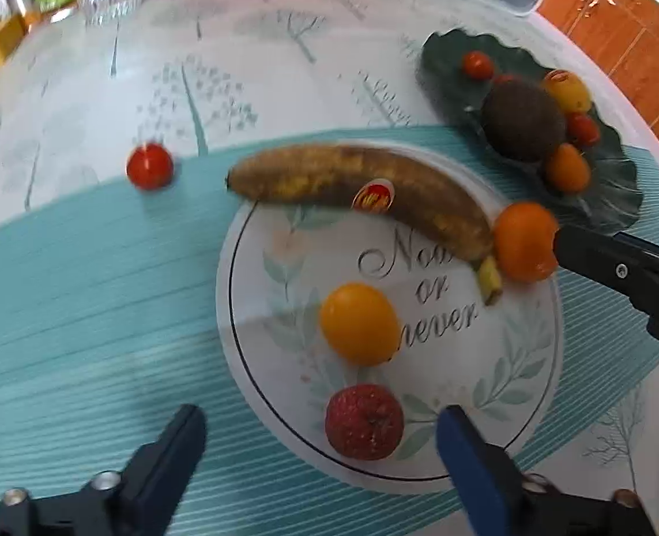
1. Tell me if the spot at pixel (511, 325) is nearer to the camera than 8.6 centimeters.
nope
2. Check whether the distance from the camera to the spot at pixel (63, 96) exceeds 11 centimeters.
yep
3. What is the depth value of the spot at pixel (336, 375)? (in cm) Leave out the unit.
15.5
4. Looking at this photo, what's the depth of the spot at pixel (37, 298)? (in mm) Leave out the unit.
147
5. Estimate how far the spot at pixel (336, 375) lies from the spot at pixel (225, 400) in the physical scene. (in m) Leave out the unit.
0.051
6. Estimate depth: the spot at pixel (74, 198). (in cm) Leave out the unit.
17.6
